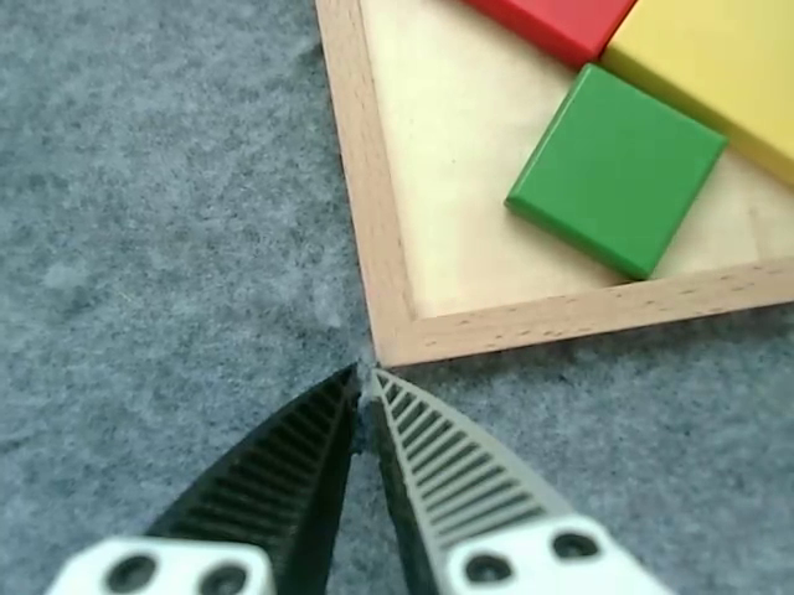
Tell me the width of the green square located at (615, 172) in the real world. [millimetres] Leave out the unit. 33
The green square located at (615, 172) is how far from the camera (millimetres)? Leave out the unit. 118
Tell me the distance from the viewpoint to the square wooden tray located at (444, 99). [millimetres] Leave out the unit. 131
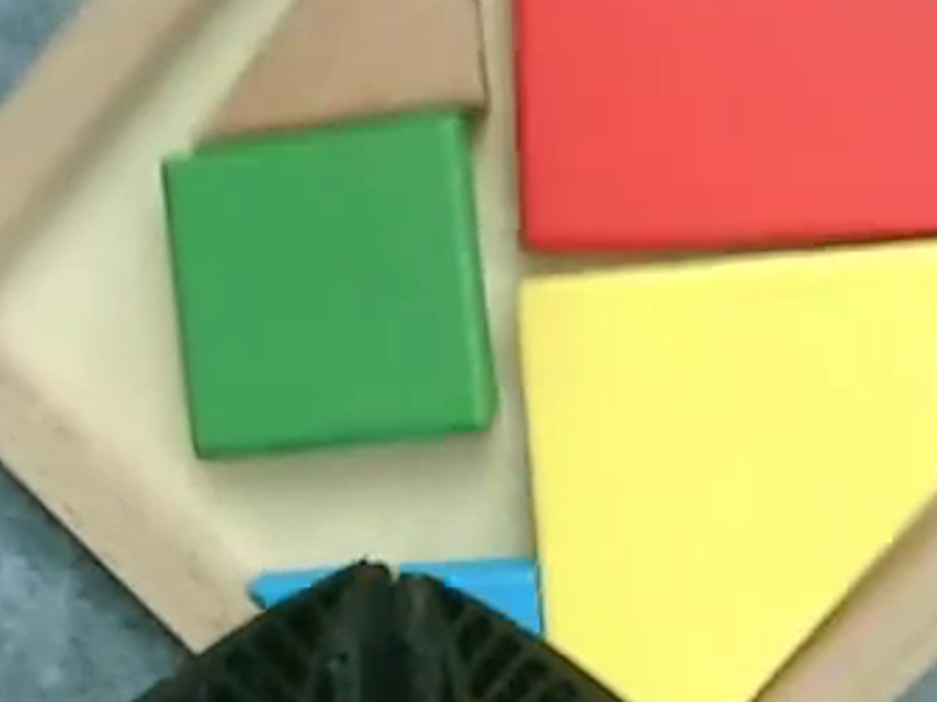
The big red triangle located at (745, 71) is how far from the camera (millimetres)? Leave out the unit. 133
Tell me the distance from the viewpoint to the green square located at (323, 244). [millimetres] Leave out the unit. 140
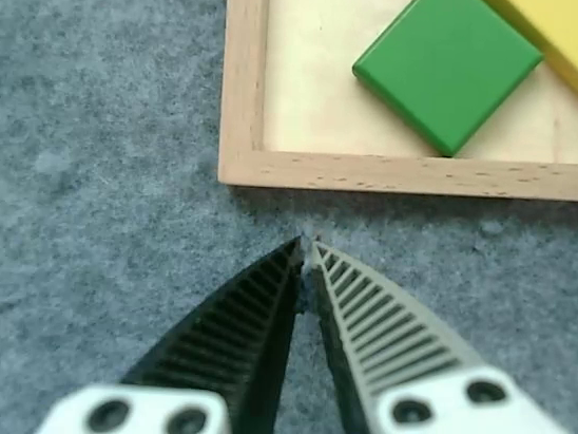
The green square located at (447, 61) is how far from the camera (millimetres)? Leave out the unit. 120
